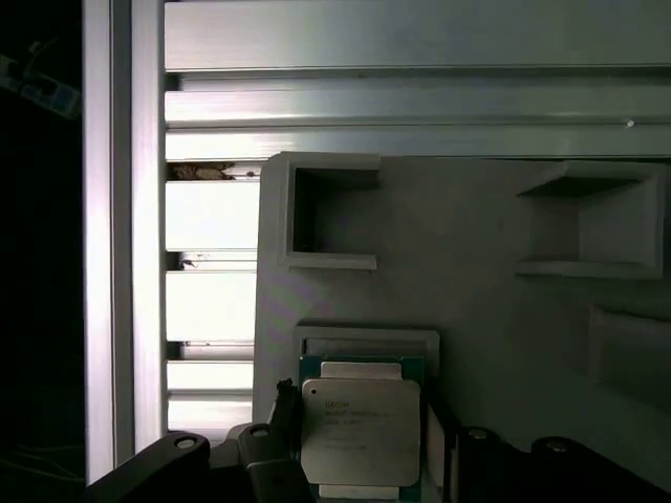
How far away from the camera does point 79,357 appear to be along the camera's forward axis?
1.004m

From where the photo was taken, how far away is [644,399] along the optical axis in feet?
0.476

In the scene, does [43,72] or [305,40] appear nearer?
[305,40]

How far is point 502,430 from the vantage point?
6.88 inches

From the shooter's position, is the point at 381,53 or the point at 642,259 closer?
the point at 642,259

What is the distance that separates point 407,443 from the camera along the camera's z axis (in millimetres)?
144

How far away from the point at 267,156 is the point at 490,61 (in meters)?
0.106

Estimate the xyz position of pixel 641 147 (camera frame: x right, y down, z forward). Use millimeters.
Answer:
(134, -49, 178)

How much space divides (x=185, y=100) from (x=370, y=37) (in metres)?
0.087

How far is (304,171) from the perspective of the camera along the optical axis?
143 mm

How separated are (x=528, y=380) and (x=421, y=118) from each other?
121mm

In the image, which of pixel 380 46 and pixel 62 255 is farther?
pixel 62 255

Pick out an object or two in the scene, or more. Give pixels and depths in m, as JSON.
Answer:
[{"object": "cpu", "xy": [359, 430], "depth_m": 0.144}, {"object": "grey holder plate", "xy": [472, 304], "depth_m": 0.174}]

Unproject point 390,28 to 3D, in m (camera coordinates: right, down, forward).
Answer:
(0.025, -0.101, 0.181)

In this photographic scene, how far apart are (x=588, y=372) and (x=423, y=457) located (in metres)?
0.083

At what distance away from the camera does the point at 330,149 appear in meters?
0.182

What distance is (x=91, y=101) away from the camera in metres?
0.183

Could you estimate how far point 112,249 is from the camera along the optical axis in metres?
0.184
